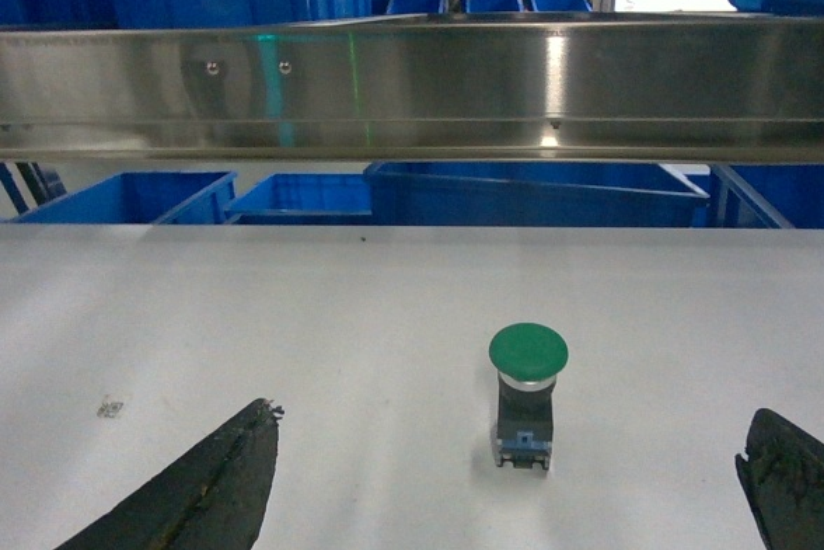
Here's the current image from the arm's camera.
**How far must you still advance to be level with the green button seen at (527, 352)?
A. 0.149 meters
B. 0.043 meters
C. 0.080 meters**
A

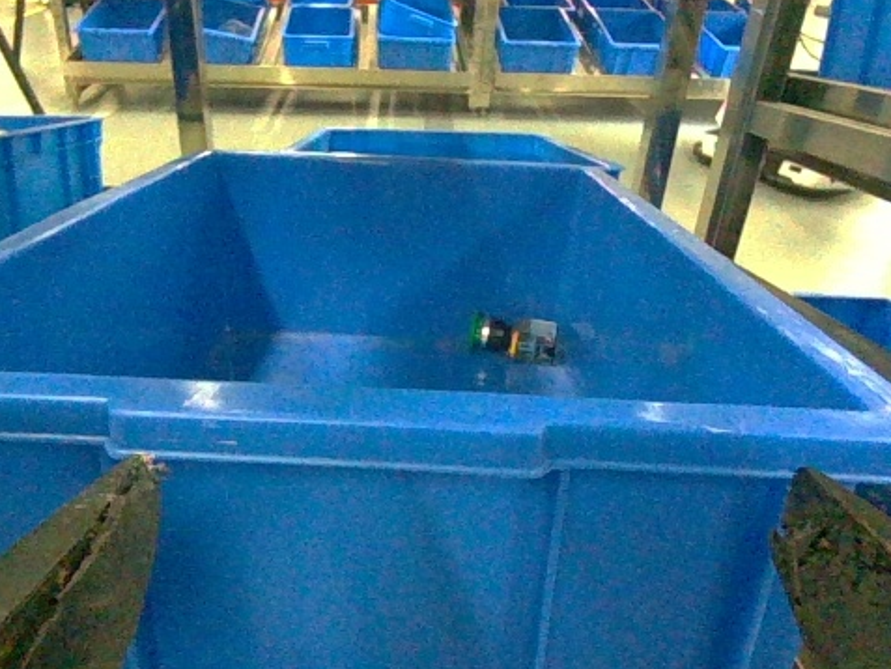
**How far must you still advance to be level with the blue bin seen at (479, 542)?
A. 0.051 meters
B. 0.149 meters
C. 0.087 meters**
C

